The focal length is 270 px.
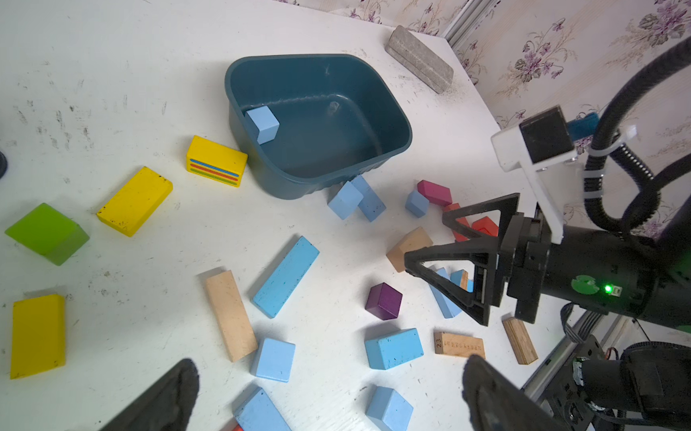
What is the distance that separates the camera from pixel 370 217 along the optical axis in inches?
14.84

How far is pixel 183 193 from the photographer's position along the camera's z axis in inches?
10.92

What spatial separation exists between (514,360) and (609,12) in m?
0.688

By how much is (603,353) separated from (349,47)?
71.5 centimetres

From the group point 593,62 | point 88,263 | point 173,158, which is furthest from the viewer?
point 593,62

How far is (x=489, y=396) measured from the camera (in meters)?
0.083

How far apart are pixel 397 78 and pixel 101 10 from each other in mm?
478

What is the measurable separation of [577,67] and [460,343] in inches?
26.27

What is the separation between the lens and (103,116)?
0.882 feet

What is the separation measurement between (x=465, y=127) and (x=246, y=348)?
60.1cm

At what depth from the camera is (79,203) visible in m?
0.231

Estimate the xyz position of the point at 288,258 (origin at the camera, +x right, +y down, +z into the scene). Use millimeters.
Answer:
(-64, 44, 291)

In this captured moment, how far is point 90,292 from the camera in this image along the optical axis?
212mm

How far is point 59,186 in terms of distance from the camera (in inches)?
9.00

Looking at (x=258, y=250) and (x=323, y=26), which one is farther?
(x=323, y=26)

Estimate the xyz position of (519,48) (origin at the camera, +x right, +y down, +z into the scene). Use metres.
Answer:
(0.444, -0.401, 0.716)

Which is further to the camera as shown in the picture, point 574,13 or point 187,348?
point 574,13

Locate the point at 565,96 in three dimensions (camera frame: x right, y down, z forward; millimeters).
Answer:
(518, -265, 666)

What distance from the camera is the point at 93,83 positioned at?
0.276 m

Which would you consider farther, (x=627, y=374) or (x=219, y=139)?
(x=627, y=374)

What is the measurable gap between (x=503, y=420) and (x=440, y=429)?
1.005ft

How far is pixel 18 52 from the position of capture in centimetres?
25.4

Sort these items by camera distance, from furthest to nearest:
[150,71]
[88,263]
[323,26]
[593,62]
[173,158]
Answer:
[593,62] > [323,26] > [150,71] > [173,158] > [88,263]
